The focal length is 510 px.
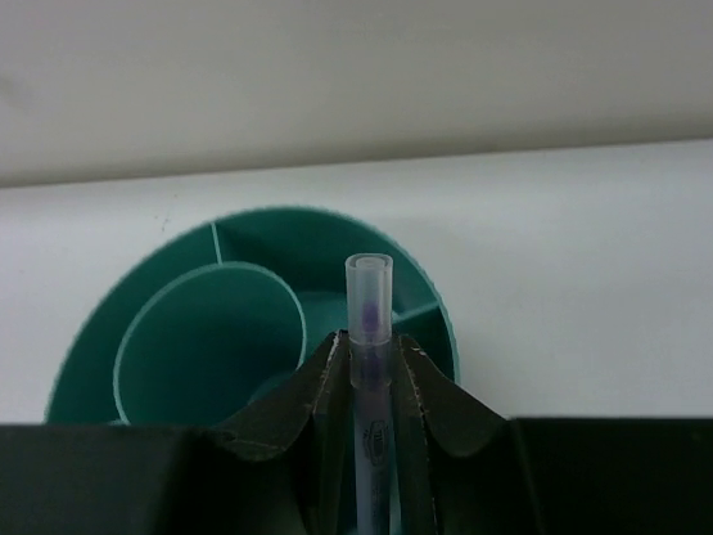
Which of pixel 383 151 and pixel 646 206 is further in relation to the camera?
pixel 383 151

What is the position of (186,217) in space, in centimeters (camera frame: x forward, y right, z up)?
(35.2, -11.7, 3.4)

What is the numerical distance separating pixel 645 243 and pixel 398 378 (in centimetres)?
23.2

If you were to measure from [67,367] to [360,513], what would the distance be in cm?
12.9

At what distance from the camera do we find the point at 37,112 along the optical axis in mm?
342

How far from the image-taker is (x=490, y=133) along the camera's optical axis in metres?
0.33

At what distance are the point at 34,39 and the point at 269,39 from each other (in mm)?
138

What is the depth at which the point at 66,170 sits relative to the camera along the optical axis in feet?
1.29

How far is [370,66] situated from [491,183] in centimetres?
10.3

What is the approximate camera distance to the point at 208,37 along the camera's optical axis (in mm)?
285

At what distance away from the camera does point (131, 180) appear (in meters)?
0.38

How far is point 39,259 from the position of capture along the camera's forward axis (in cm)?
36.0

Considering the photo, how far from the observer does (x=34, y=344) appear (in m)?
0.32

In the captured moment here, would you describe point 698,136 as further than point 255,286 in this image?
Yes

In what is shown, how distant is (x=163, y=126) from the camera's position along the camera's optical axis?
1.137 feet

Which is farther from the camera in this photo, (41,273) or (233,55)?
(41,273)

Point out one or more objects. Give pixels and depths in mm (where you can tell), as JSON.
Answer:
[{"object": "clear pen", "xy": [368, 290]}, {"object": "teal cup", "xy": [90, 342], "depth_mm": 202}]

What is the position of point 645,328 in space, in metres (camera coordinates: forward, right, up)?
(0.253, 0.147, -0.031)
